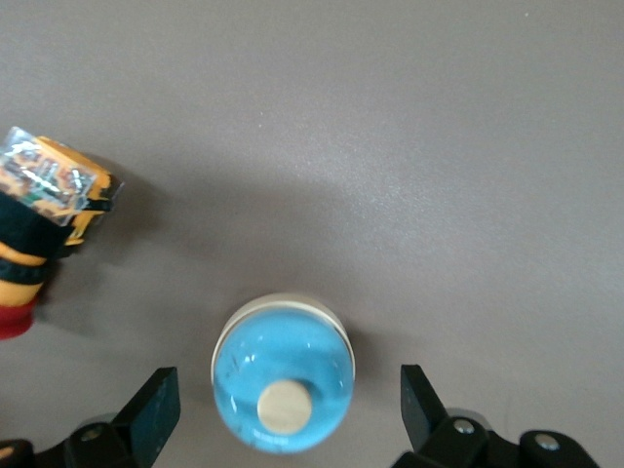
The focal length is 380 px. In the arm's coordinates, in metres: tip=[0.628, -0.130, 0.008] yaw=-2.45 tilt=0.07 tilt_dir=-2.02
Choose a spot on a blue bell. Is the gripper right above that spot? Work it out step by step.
Blue bell: pixel (282, 382)
Where the gripper would land: (289, 372)
Gap right in the picture ~ -0.002 m
Gap up in the picture ~ 0.009 m (measured in the arm's xy plane; from this camera angle, the point appears below the landing spot)
Picture right, in the arm's axes = (cos(yaw), sin(yaw)) = (cos(-2.45), sin(-2.45)) = (-0.770, -0.638)
Picture up, in the arm's axes = (-sin(yaw), cos(yaw)) = (0.638, -0.770)
Move = gap right * picture right + gap up * picture up = -0.002 * (-0.770, -0.638) + 0.009 * (0.638, -0.770) = (0.007, -0.006) m
Goal = tip + move = (0.628, -0.130) + (0.007, -0.006) = (0.635, -0.136) m
Length of the move = sqrt(0.007**2 + (-0.006)**2) = 0.009 m
Lined up (within 0.02 m)? 0.009 < 0.02, so yes
